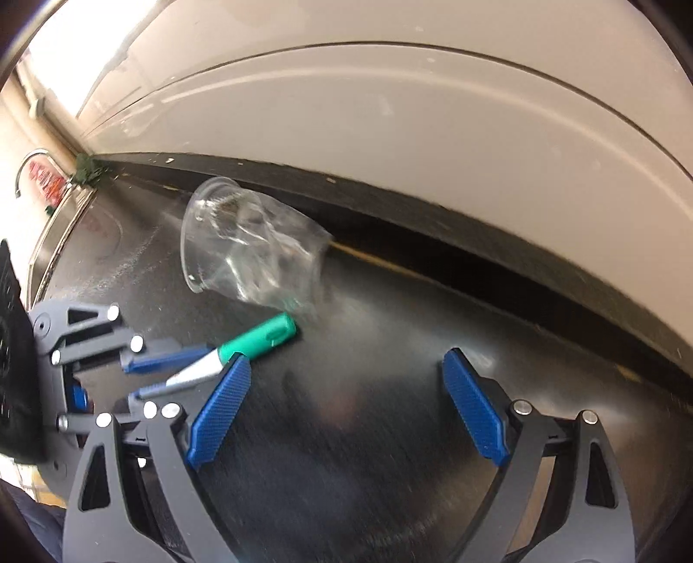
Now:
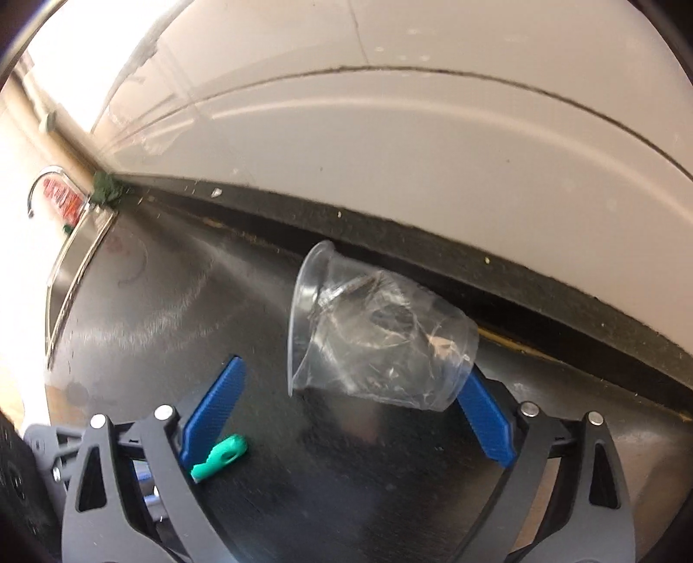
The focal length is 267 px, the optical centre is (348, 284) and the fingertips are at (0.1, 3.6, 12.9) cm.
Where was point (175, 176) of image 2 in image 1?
[143, 151]
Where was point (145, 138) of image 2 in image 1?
[122, 120]
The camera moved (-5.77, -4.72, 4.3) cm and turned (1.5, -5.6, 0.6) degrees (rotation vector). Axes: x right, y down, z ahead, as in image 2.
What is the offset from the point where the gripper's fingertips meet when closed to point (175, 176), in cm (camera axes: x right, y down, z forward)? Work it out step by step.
Same point in image 1: (143, 151)
Lens distortion: too large to triangulate
Depth by eye ≈ 22.3 cm
Right of the camera ≈ -18.5 cm
Down from the camera ≈ -11.5 cm
From the fingertips = (right, down, depth) - fingertips = (-18.5, -11.5, 22.3) - (0.1, 3.6, 12.9) = (-18.6, -15.1, 9.4) cm
Would closing now pinch that exact spot? no
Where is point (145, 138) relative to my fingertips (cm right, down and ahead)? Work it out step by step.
Same point in image 1: (122, 120)
Lens distortion: too large to triangulate
Depth by eye ≈ 16.8 cm
Right of the camera ≈ -19.4 cm
Down from the camera ≈ -13.9 cm
From the fingertips = (right, down, depth) - fingertips = (-19.4, -13.9, 16.8) - (0.1, 3.6, 12.9) = (-19.5, -17.5, 3.9) cm
Would closing now pinch that exact spot? no
